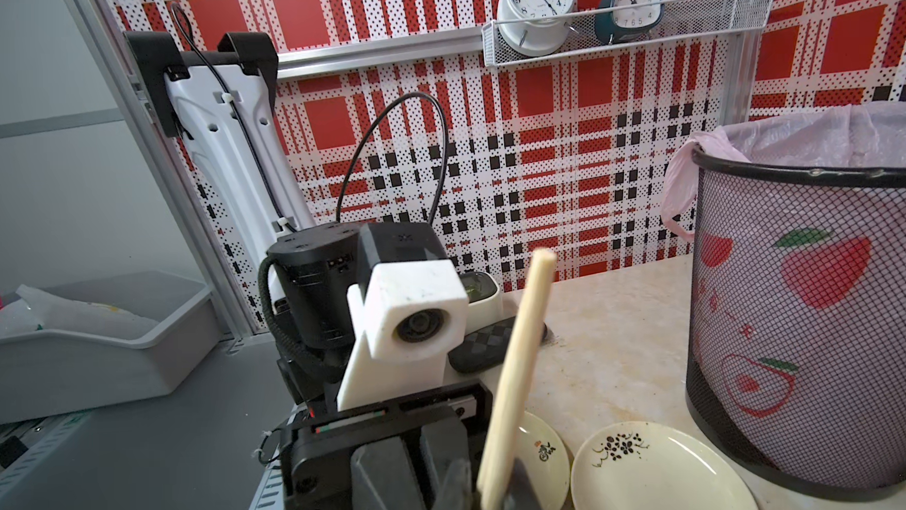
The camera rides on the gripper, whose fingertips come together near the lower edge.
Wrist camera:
1. Is the target, the cream plate seen at column 666, row 509, left or right of where the fingers are?
Right
2. How far in the gripper's pointing direction does the cream plate seen at column 666, row 509 lie beyond the fingertips? I need it in cm.
13.9 centimeters
3. In the wrist camera, up or down from the end effector centerline, how far is the cream plate seen at column 666, row 509? I need it in cm.
Down: 21.7 centimeters
